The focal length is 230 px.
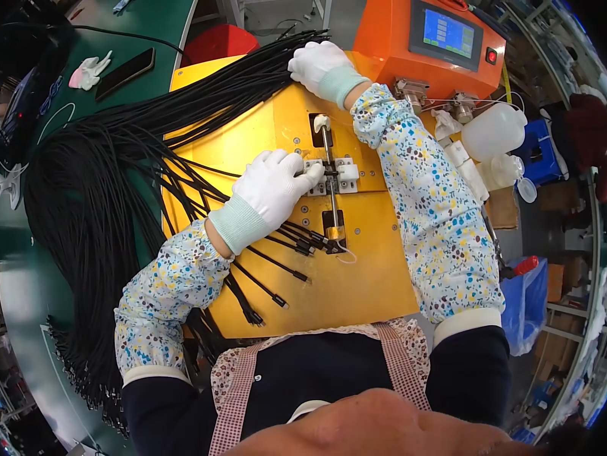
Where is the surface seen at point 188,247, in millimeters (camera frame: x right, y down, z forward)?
(-126, 21, 233)

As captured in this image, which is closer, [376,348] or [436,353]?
[436,353]

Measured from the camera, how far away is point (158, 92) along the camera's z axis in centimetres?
31.1

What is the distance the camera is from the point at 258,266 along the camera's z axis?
311mm

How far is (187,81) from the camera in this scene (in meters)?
0.32

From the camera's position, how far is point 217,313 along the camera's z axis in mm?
304

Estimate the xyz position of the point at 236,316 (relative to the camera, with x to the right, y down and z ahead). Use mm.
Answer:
(-94, 126, 303)

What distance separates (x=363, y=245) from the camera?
325mm

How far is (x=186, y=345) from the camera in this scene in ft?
0.97

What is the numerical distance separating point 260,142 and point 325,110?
0.12 meters

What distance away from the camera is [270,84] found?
32.2 cm

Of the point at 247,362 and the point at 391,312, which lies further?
the point at 391,312

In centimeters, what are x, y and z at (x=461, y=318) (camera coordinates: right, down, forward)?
(14.9, 8.2, 16.8)

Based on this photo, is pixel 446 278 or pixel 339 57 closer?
pixel 446 278

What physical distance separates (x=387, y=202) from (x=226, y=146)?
256mm

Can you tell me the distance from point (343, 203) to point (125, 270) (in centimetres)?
34.8

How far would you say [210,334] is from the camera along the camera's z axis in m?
0.31

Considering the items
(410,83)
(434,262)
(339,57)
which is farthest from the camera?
(410,83)

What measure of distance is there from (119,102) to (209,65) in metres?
0.20

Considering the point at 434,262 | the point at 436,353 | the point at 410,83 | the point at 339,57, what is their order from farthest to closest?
the point at 410,83, the point at 339,57, the point at 434,262, the point at 436,353

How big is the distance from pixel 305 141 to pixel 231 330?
29.9cm

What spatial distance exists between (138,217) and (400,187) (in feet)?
1.24

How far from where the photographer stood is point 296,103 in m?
0.33
